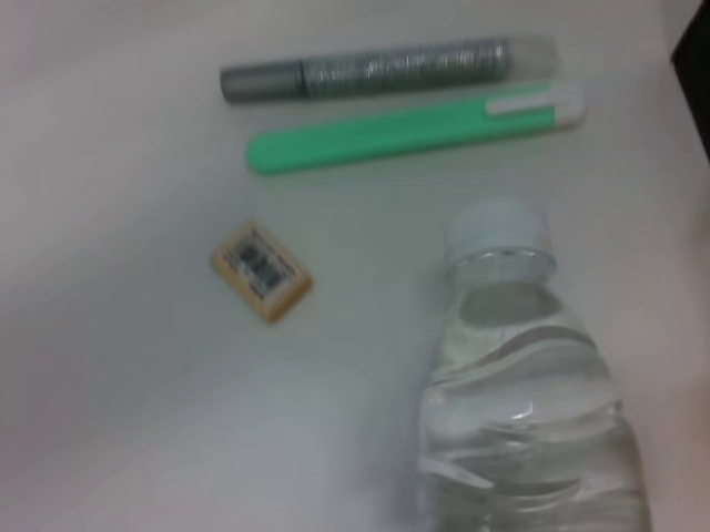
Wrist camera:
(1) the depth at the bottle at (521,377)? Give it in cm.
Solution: 18.4 centimetres.
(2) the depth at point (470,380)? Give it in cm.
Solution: 18.8 centimetres.
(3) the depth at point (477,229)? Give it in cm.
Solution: 20.6 centimetres.
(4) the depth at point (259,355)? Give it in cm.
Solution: 24.3 centimetres.
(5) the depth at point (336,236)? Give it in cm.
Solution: 25.5 centimetres.
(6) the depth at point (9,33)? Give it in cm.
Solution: 29.4 centimetres.
